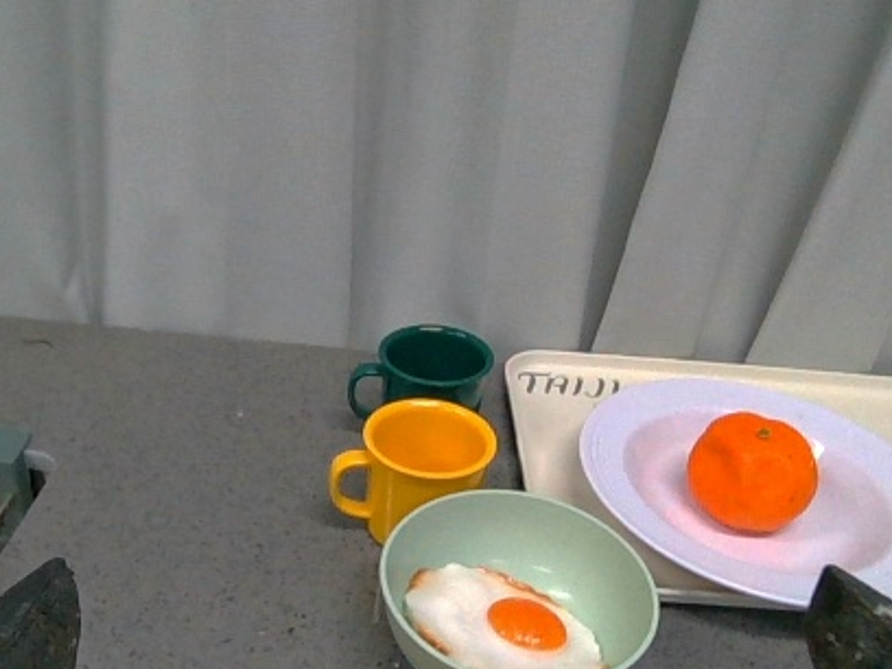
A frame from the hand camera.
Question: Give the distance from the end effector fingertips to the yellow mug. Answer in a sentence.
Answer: Measured from the fingertips, the yellow mug is 17.0 inches away.

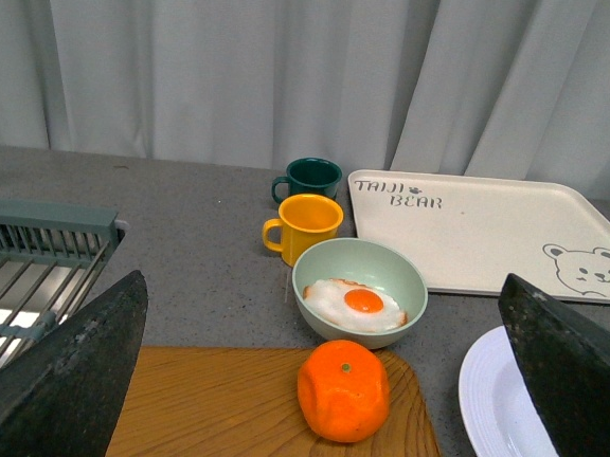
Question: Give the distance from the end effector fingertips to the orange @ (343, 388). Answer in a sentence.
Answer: Measured from the fingertips, the orange @ (343, 388) is 9.5 inches away.

